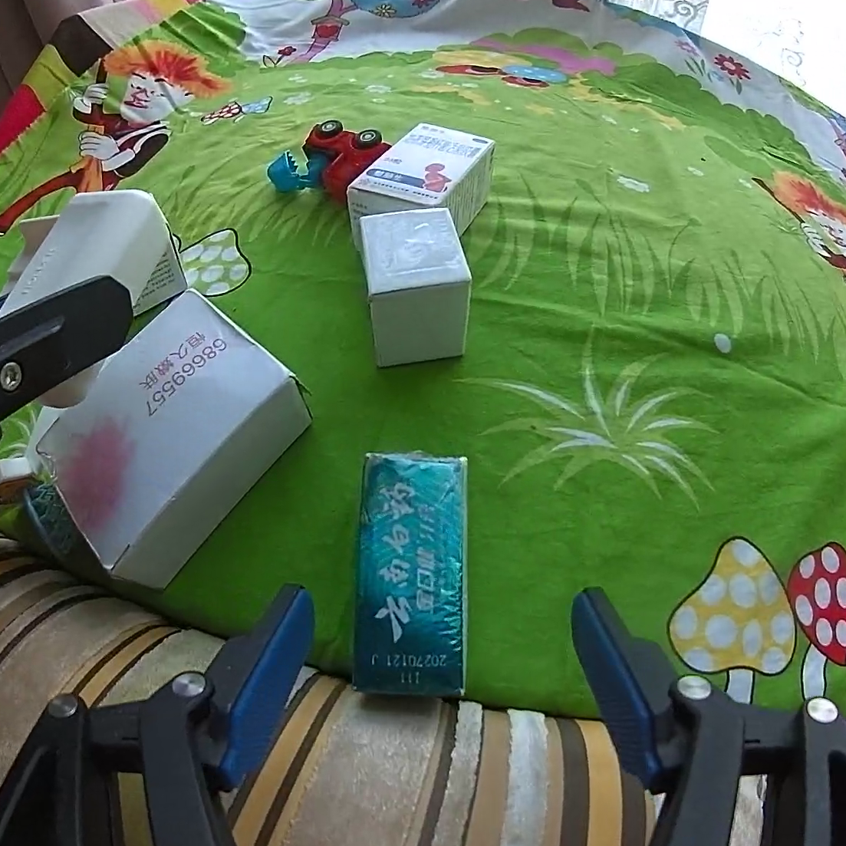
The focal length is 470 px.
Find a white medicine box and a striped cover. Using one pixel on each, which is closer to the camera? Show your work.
White medicine box: at (417, 271), depth ≈ 14.3 cm
Striped cover: at (404, 836), depth ≈ 8.7 cm
Depths: 8.7 < 14.3
Closer to the camera: striped cover
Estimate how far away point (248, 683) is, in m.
0.076
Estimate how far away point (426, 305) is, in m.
0.151
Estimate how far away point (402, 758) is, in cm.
10.8
